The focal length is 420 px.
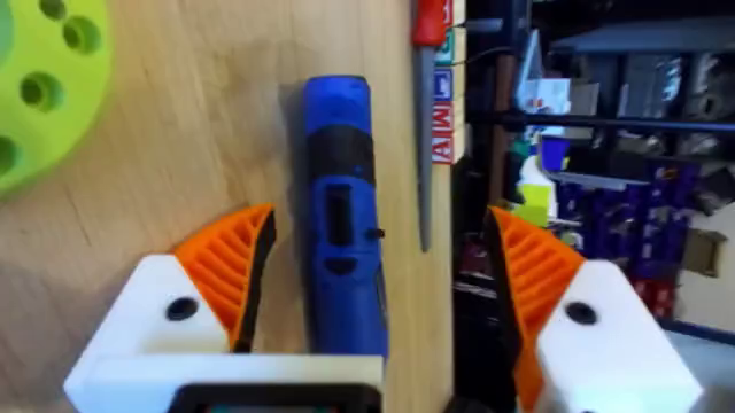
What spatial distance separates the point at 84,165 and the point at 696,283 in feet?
15.25

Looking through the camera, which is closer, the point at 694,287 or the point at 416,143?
the point at 416,143

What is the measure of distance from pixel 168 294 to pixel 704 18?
371.6cm

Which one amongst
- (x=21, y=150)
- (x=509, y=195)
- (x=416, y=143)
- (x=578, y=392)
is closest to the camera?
(x=21, y=150)

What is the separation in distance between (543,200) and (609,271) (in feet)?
4.38

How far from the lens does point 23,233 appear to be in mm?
125

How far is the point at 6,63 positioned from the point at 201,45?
0.08 metres

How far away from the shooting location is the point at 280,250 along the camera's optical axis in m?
0.23

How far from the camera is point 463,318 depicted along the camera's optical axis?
2.25 m

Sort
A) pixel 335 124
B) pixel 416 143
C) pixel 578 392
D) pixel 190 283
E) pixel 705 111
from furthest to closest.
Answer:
pixel 705 111, pixel 416 143, pixel 335 124, pixel 190 283, pixel 578 392

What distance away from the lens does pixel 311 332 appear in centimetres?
26.9

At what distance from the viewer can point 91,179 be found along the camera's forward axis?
0.14 metres

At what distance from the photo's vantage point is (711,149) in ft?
10.73

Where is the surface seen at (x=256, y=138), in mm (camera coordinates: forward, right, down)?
(204, -56, -30)

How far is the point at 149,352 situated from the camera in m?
0.13

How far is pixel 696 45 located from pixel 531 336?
11.860 feet

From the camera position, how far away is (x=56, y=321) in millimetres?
136

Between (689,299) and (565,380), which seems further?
(689,299)

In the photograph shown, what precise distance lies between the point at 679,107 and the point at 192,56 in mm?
3897

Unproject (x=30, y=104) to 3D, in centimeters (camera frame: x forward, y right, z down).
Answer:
(10.8, -8.8, -2.5)

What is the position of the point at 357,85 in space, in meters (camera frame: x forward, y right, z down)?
(0.214, -0.007, -0.059)

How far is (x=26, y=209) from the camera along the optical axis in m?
0.12

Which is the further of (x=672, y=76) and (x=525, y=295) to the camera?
(x=672, y=76)
